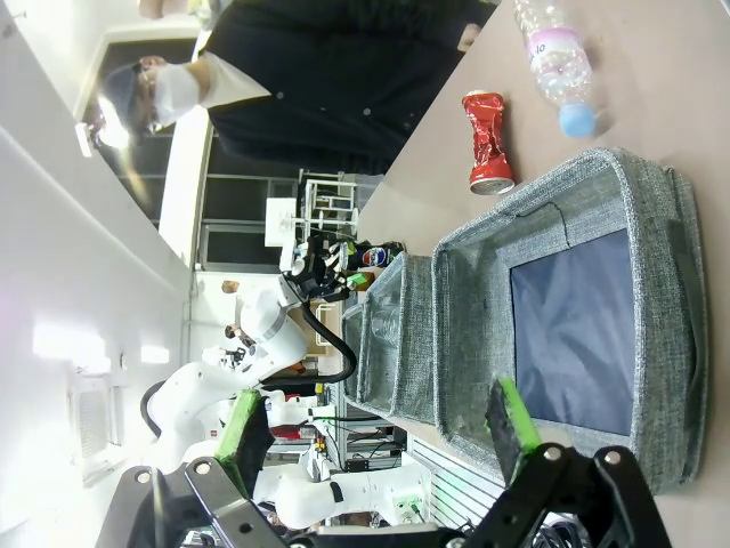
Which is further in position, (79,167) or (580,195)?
(79,167)

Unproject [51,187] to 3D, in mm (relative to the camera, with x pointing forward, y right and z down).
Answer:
(2045, -1989, -596)

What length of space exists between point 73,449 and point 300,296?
95.67 inches

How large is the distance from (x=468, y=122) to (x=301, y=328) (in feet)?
1.99

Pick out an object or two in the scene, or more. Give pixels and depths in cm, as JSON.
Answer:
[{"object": "Can basket", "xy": [667, 321], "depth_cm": 19.6}, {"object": "red can", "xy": [487, 142], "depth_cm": 44.3}]

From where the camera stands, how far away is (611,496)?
3.03 inches

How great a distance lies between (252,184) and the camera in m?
5.56

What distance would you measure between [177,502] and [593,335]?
0.33m

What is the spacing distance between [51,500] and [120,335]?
1621 mm

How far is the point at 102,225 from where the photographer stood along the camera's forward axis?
2.76 meters

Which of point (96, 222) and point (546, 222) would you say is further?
point (96, 222)

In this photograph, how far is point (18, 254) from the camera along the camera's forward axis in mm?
1746

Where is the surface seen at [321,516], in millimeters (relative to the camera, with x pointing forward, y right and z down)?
(928, -113, 591)

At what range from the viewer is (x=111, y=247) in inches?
115.84

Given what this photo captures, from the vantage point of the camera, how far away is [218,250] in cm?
537.5

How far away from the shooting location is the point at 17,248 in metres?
1.74

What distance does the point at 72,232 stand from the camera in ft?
7.69

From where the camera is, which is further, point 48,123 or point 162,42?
point 162,42
